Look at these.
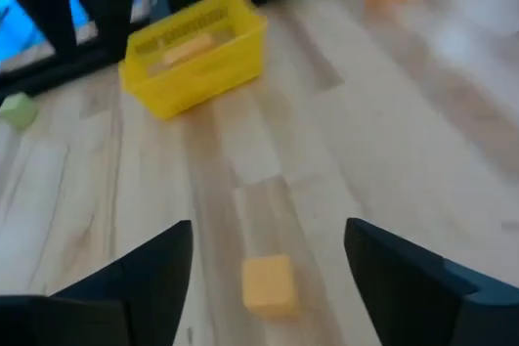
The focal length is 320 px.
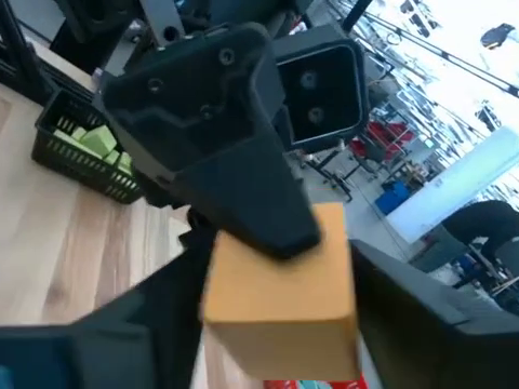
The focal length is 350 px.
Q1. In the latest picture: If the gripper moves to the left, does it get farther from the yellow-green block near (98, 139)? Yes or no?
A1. no

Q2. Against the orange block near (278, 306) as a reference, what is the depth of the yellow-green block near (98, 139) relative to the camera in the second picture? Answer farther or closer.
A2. farther

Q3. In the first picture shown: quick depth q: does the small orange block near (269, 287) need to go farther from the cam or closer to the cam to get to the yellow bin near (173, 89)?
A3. farther

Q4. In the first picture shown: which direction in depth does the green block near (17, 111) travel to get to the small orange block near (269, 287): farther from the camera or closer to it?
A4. closer

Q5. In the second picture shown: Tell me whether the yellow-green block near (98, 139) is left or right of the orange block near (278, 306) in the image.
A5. left

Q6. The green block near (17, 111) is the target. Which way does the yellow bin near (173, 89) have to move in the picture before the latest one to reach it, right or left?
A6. left

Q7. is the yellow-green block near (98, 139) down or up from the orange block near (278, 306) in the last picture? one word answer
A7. up

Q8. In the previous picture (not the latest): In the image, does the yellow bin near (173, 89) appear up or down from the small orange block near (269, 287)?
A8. up

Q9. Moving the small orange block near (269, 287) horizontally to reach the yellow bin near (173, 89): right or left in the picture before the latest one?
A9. left

